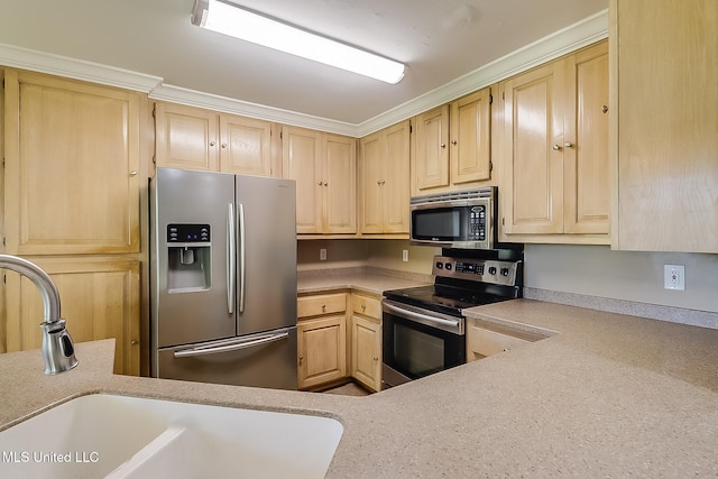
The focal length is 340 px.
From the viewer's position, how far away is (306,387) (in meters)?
2.64

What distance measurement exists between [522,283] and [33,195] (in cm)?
293

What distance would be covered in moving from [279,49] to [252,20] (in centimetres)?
19

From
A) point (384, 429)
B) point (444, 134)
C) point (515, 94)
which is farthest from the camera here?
point (444, 134)

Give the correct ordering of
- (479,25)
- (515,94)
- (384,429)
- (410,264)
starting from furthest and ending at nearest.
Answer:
(410,264)
(515,94)
(479,25)
(384,429)

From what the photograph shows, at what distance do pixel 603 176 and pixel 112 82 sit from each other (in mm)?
2792

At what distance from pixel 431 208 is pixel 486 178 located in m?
0.44

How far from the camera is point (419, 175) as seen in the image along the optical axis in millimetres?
2574

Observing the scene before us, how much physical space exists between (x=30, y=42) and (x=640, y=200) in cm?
284

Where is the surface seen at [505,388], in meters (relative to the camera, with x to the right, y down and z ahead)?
(0.38, 0.39, 0.88)

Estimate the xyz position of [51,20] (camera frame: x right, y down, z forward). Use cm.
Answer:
(-144, -102, 158)

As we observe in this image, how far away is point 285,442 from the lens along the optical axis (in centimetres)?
79

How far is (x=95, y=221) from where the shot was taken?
82.0 inches

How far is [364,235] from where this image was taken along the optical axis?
3.18 meters

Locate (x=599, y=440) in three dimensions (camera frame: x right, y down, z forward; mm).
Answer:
(465, 388, 655)

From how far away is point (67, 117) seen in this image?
2.00 metres

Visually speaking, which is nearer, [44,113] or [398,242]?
[44,113]

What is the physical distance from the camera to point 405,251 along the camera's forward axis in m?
3.13

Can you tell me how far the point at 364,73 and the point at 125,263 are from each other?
1887mm

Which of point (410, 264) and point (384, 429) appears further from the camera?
point (410, 264)

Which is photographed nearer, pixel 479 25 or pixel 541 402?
pixel 541 402

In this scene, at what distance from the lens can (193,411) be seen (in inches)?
32.9

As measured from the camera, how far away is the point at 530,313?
5.61 feet
